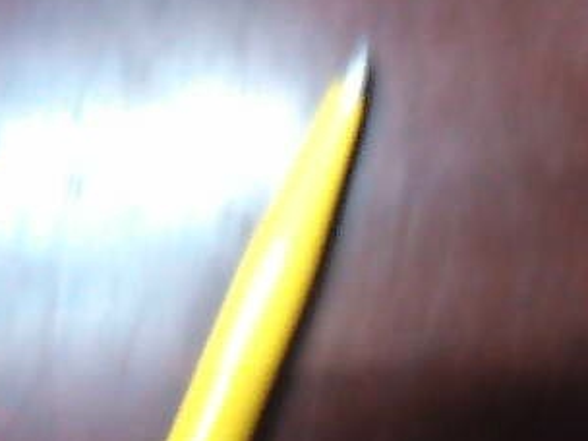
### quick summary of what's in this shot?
A blurry close-up of a yellow pen with a silvery tip on a dark reddish-brown, wood-like surface, with a bright glare on the left.

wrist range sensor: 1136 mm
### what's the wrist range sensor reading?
1136 mm

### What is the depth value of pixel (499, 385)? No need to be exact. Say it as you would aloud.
Eleven centimetres.

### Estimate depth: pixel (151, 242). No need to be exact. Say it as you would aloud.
Eleven centimetres.

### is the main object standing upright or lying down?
It's lying down.

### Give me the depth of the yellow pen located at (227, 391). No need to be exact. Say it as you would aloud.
Ten centimetres.

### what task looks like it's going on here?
No clear task is visible, though the close view could be part of inspecting or reaching for the pen.

